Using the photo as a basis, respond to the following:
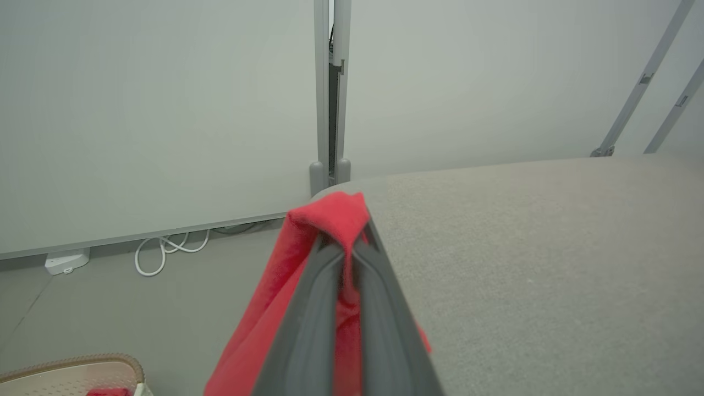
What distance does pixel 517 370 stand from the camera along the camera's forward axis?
0.705 ft

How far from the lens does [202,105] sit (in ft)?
1.888

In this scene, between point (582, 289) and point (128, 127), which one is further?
point (128, 127)

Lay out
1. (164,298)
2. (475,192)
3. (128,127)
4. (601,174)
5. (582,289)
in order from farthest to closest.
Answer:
1. (164,298)
2. (128,127)
3. (601,174)
4. (475,192)
5. (582,289)

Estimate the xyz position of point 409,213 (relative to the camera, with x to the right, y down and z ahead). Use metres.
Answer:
(0.084, 0.024, 0.380)

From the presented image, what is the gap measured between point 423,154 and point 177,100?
64.7 cm

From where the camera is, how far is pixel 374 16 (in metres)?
0.565

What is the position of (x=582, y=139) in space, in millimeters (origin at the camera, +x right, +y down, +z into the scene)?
(849, -209, 948)

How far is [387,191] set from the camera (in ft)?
1.425

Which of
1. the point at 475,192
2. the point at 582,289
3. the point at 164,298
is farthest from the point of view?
the point at 164,298

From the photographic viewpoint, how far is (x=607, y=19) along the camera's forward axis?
0.686 m

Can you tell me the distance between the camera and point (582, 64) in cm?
75.4

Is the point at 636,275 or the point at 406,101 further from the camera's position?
the point at 406,101

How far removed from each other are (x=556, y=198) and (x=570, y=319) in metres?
0.230

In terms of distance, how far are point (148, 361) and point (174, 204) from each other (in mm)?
359

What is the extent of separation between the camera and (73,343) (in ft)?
1.772

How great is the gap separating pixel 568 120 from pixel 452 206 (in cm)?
80.4

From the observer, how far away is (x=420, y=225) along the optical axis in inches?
14.10

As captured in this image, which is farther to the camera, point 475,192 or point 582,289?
point 475,192

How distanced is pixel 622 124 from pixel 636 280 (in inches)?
39.72

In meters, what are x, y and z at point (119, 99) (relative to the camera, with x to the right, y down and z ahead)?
(-0.466, -0.196, 0.523)

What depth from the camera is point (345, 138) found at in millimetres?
723

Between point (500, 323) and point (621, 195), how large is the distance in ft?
1.235
